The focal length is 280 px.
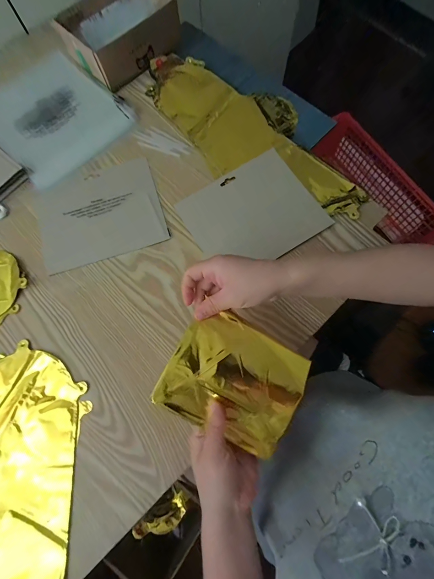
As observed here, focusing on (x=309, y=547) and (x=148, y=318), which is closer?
(x=309, y=547)

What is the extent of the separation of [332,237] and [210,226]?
7.38 inches

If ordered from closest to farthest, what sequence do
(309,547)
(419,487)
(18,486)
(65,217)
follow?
1. (419,487)
2. (309,547)
3. (18,486)
4. (65,217)

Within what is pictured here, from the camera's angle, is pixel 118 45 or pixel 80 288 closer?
pixel 80 288

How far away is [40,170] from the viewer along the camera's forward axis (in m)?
0.47

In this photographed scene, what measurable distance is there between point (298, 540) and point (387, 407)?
0.14m

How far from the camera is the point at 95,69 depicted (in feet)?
1.62

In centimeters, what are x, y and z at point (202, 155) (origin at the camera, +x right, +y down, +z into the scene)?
(-2.5, -22.8, 47.8)

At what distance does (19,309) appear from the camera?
0.41m

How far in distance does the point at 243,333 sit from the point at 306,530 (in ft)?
0.58

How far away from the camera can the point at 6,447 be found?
0.36 meters

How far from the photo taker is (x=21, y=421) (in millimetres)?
368

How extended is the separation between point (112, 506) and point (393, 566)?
0.989ft

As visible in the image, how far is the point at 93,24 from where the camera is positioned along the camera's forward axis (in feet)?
1.74

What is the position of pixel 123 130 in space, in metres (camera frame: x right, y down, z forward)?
(-0.164, -0.279, 0.495)

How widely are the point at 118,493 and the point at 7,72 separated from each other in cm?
82.1

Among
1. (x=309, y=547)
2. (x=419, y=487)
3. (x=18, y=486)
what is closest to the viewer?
(x=419, y=487)

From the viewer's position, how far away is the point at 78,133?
49.5 centimetres

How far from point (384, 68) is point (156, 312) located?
2.551 feet

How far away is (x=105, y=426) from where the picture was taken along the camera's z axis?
1.183ft

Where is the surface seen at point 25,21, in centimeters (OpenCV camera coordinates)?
(-39.4, -55.2, 58.1)

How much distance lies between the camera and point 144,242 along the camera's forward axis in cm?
43.7

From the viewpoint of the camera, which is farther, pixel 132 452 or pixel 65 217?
pixel 65 217
